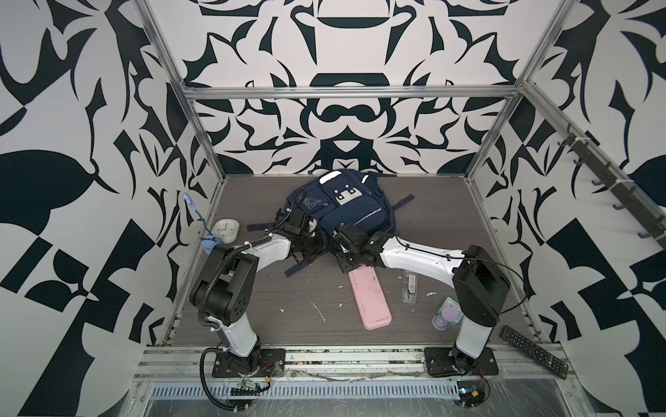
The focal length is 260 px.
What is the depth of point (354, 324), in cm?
82.6
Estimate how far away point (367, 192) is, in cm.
111.0
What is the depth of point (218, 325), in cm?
52.1
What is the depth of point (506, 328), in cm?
80.7
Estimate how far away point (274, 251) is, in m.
0.632
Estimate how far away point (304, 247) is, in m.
0.809
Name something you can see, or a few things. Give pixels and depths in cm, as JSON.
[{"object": "white slotted cable duct", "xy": [414, 388], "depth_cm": 72.3}, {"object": "small green circuit board", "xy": [471, 393], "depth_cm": 71.6}, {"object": "black remote control", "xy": [523, 344], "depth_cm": 77.7}, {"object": "white round alarm clock", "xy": [228, 230], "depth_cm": 101.1}, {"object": "clear plastic pen box", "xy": [410, 279], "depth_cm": 90.6}]
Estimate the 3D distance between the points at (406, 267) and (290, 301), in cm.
45.6
